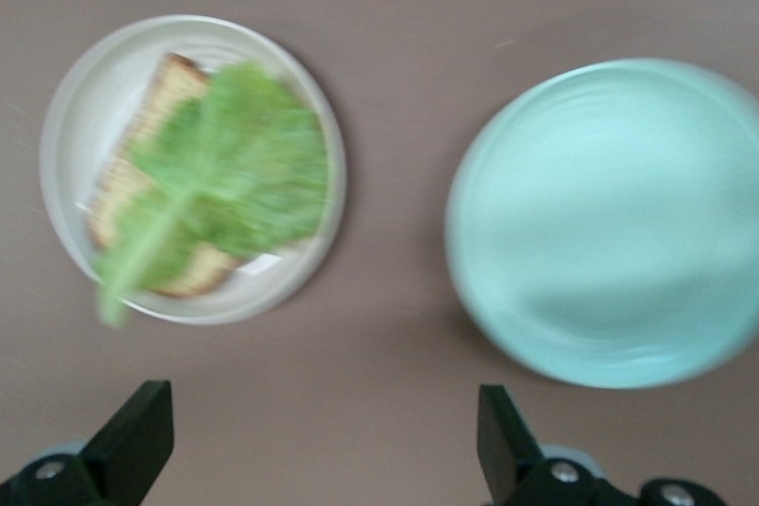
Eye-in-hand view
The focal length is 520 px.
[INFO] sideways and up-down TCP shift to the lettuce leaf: left: 65 mm, then up: 68 mm
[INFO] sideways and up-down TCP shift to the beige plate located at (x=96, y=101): left: 169 mm, then up: 108 mm
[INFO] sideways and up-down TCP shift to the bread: left: 106 mm, then up: 119 mm
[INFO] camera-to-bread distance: 333 mm
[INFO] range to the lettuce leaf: 316 mm
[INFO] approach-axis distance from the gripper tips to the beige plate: 203 mm
